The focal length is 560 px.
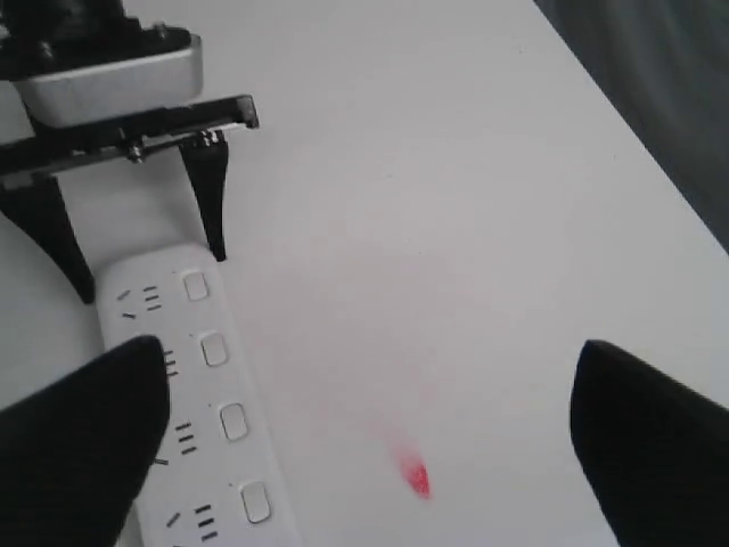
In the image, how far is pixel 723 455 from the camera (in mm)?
75

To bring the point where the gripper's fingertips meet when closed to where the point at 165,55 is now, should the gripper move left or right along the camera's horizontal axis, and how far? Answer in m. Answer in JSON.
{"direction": "left", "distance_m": 0.085}

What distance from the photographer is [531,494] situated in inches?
13.15

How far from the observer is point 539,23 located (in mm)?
536

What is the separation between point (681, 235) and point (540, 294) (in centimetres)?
13.4

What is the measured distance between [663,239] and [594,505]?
208 millimetres

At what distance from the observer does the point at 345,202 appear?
415 millimetres

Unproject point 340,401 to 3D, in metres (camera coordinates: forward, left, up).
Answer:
(0.346, 0.014, -0.093)

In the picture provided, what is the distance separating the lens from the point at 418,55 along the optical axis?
0.496m

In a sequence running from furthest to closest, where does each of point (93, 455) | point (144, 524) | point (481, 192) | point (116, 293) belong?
point (481, 192)
point (116, 293)
point (144, 524)
point (93, 455)

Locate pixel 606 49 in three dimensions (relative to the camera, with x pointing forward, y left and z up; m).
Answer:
(1.063, -0.455, 0.376)

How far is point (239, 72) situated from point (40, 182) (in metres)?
0.206

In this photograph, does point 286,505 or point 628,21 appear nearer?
point 286,505

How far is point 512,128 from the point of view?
1.536ft

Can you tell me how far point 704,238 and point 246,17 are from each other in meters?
0.417

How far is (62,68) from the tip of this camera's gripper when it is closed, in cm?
19.2

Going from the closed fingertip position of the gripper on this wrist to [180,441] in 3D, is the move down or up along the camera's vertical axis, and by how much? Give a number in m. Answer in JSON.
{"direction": "down", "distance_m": 0.067}

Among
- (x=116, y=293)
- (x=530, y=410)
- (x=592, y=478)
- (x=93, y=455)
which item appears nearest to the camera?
(x=93, y=455)

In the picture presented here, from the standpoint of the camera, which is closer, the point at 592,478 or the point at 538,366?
the point at 592,478

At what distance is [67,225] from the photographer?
0.315m

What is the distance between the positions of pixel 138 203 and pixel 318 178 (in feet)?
0.419

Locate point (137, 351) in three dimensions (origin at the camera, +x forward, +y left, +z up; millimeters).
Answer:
(107, 43, -19)

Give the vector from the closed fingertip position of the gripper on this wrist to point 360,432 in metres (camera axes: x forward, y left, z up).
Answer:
(0.219, 0.003, -0.076)

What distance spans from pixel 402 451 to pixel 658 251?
25.0 cm

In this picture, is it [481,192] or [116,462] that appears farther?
[481,192]

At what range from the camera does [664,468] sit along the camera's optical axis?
8.9 cm

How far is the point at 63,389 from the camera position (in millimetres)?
91
